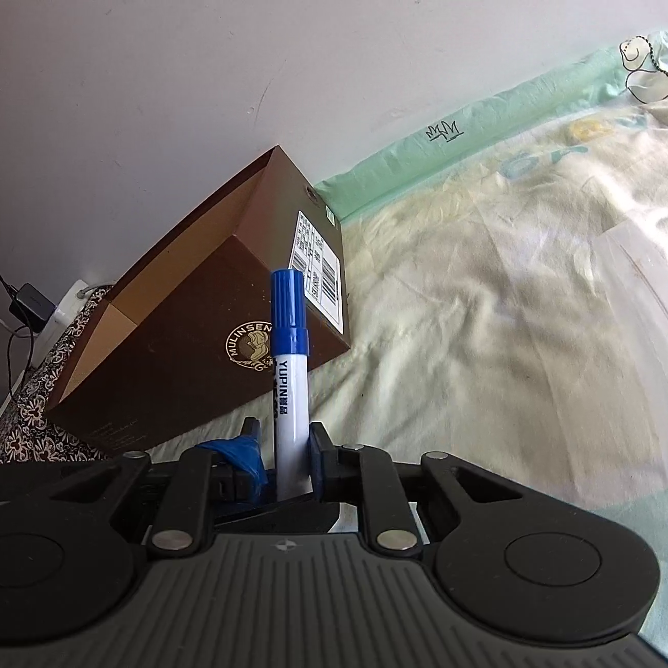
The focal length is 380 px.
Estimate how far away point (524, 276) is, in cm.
19.5
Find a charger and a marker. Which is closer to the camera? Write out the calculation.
Charger: pixel (29, 303), depth ≈ 47.2 cm
Marker: pixel (289, 370), depth ≈ 12.7 cm
Compare the depths: 12.7 < 47.2
Closer to the camera: marker
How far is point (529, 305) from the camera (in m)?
0.185
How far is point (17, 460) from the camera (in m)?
0.331
